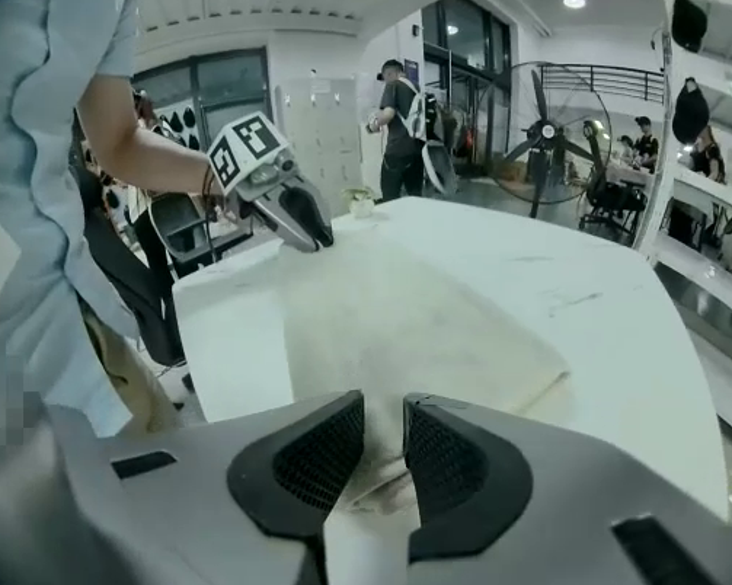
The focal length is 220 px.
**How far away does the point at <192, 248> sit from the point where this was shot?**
36.9 in

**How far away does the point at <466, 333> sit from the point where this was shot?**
7.1 in

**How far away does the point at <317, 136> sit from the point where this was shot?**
85.7 in

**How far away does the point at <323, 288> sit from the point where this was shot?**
9.4 in

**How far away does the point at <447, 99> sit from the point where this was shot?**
126.6 in

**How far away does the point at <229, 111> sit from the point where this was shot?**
82.6 in

